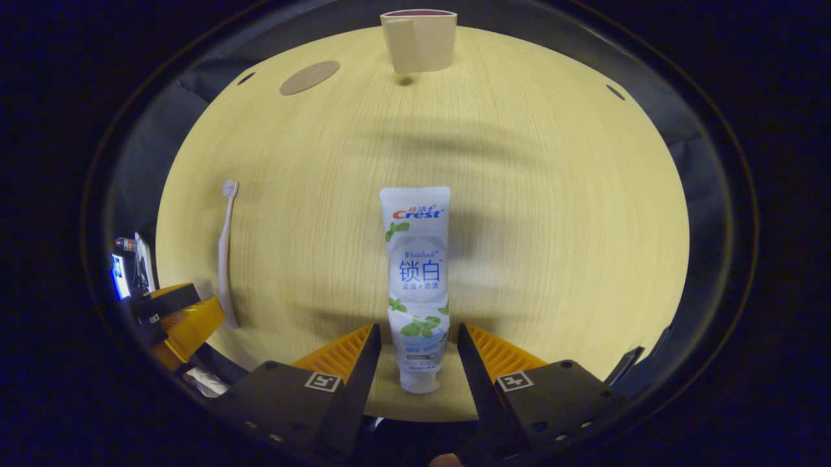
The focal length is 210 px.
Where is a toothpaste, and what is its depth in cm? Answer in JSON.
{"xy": [417, 285], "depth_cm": 11.4}
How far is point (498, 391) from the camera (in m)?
0.061
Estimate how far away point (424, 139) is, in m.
0.138
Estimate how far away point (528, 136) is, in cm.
13.4
